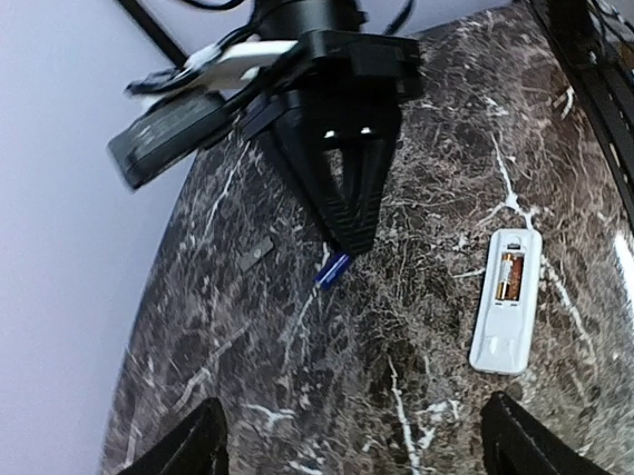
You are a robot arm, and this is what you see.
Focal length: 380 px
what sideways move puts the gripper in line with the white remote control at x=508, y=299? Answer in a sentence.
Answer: With respect to the gripper tips, the lateral displacement of the white remote control at x=508, y=299 is 130 millimetres right.
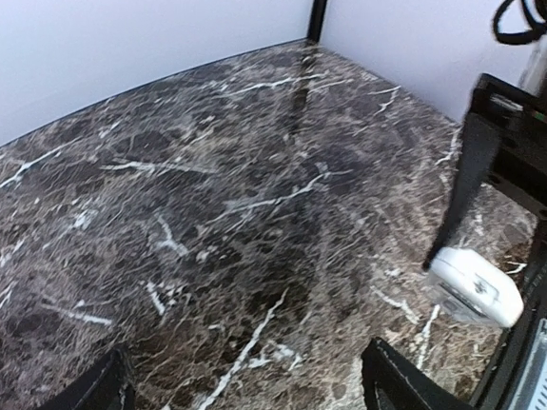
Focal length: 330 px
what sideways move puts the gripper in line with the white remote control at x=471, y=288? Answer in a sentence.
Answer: With respect to the gripper tips, the lateral displacement of the white remote control at x=471, y=288 is 90 millimetres right.
